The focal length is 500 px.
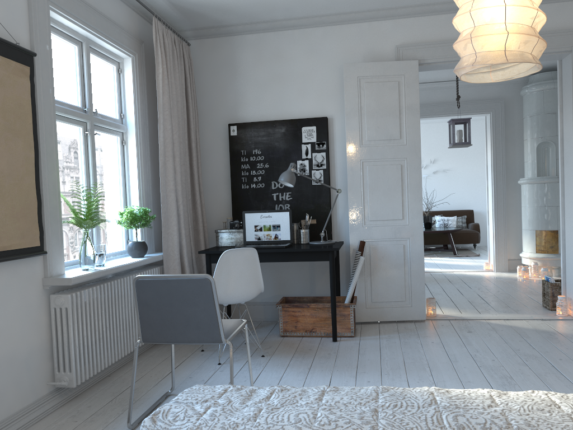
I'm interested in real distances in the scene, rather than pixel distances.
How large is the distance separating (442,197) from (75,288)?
9.54m

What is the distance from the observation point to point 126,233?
13.2 feet

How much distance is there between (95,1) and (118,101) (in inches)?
29.5

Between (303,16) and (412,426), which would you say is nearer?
(412,426)

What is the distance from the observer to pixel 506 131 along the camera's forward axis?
7.21m

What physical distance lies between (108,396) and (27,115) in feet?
5.57

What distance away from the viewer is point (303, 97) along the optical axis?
15.3ft

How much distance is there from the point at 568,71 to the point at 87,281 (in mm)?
4286

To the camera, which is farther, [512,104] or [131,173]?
[512,104]

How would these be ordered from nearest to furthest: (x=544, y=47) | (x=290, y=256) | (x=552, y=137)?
(x=544, y=47) → (x=290, y=256) → (x=552, y=137)

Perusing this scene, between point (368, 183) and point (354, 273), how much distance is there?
82 cm

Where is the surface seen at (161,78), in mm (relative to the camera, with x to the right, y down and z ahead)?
(-997, -1168, 3972)

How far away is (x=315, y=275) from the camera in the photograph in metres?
4.72

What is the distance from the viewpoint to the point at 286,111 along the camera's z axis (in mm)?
4700

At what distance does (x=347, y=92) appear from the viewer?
4425 millimetres

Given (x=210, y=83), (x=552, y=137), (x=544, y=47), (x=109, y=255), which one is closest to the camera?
(x=544, y=47)

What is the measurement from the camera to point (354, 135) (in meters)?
4.44

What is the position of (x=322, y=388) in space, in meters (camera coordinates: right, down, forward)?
(0.10, 0.46, 1.38)

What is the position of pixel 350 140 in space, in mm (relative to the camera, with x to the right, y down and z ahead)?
(568, -750, 4440)

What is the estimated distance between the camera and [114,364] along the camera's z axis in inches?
138

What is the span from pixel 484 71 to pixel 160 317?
189 cm

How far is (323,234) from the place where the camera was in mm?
4397
